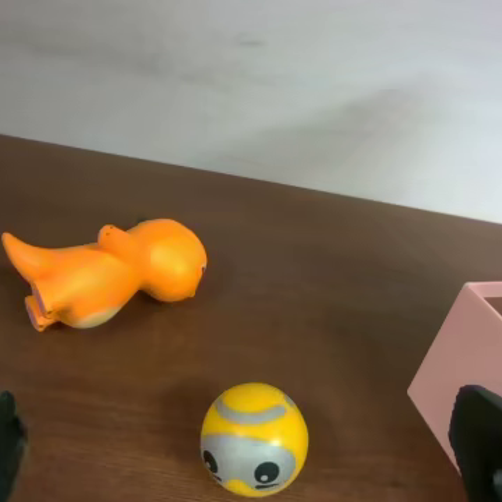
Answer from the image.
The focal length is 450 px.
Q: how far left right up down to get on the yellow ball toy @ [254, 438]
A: 7 millimeters right, 110 millimeters down
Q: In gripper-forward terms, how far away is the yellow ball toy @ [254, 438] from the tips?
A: 91 millimeters
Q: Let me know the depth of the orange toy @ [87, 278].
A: 306 millimeters
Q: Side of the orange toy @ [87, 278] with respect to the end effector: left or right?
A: left
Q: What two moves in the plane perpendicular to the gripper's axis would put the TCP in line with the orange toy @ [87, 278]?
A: 104 millimeters left, 78 millimeters down
